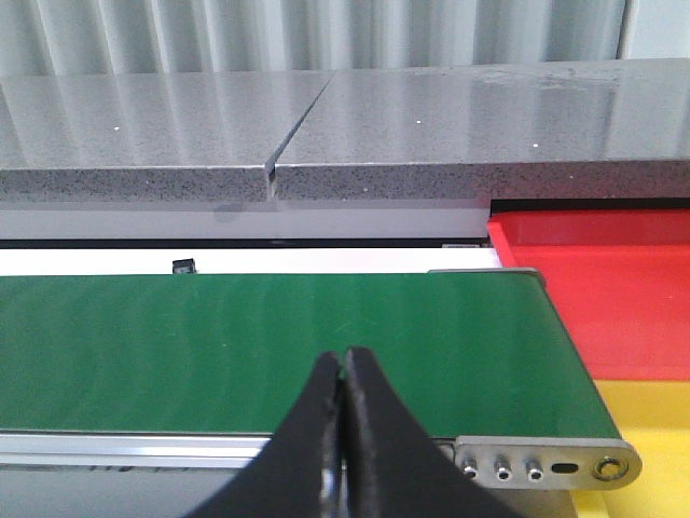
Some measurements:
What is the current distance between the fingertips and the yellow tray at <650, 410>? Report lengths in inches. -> 11 inches
